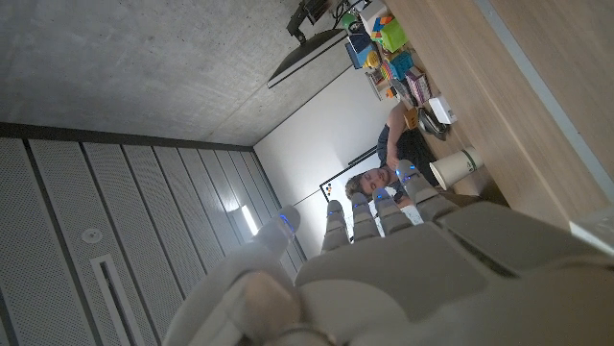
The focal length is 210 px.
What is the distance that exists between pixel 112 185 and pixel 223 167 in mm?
922

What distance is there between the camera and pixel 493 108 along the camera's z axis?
324mm

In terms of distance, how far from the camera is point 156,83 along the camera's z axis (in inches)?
49.53

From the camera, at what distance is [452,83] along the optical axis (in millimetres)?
408

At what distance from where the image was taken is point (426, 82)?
0.643 m

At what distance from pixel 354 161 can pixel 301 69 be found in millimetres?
901

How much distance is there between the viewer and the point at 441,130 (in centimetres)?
67.2

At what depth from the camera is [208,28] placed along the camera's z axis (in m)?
1.134

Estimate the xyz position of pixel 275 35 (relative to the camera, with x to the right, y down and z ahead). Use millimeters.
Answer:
(-213, -903, 1407)

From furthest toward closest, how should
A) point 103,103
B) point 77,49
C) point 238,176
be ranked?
point 238,176, point 103,103, point 77,49

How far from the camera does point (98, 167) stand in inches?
49.00

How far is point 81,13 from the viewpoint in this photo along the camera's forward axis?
0.821 meters

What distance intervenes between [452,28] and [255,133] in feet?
7.620

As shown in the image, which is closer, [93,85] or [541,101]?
[541,101]

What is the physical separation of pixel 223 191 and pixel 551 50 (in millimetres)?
2041

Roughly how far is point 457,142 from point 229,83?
1.490 m

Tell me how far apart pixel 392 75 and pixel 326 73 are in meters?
1.498

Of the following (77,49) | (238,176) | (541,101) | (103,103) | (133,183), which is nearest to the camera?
(541,101)

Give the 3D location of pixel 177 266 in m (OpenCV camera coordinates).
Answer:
(-0.825, 0.483, 1.348)

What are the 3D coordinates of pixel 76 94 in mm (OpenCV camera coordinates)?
(-1169, -412, 1072)

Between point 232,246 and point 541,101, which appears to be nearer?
point 541,101

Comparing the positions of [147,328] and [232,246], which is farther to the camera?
[232,246]

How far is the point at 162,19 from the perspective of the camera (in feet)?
3.231
